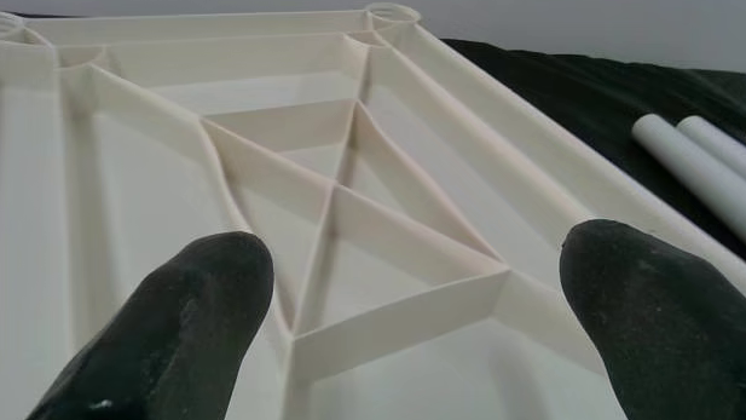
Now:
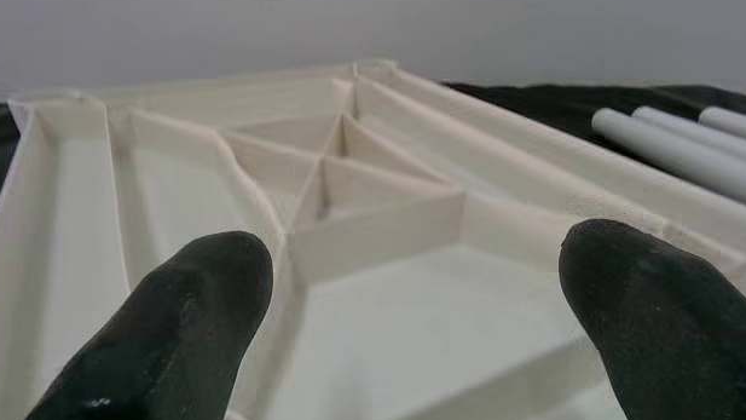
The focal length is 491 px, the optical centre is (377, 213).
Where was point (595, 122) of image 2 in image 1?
[637, 132]
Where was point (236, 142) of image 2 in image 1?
[223, 139]
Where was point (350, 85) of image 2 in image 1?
[364, 49]
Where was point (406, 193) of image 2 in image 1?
[434, 249]
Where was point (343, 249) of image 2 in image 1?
[359, 345]
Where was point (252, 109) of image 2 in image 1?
[242, 66]
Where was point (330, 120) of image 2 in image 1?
[341, 112]
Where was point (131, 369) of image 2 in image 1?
on the gripper
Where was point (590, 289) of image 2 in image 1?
on the gripper
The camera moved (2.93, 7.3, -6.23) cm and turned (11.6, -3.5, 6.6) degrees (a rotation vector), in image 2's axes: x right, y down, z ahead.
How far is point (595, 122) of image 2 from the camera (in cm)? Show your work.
Same point in image 1: (637, 132)
Lens distortion: small
Without the rotation = (637, 132) rotated by (-11.6, 3.5, -6.6) degrees = (666, 199)
Disparity in y = 199 - 122 = 77 px
Pixels from centre = 199 - 213 = -14 px
Depth = (focal length · move down - pixels from centre · move ahead) / disparity = (491 · 7.3 - (-14) · (-6.23)) / 77 = (3584.3 - 87.22) / 77 = 3497.08 / 77 = 45.4 cm
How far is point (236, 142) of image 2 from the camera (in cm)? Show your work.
Same point in image 1: (223, 139)
Lens distortion: small
Without the rotation = (223, 139) rotated by (-11.6, 3.5, -6.6) degrees = (255, 255)
Disparity in y = 255 - 142 = 113 px
Pixels from centre = 255 - 213 = 42 px
Depth = (focal length · move down - pixels from centre · move ahead) / disparity = (491 · 7.3 - 42 · (-6.23)) / 113 = (3584.3 - (-261.66)) / 113 = 3845.96 / 113 = 34.0 cm
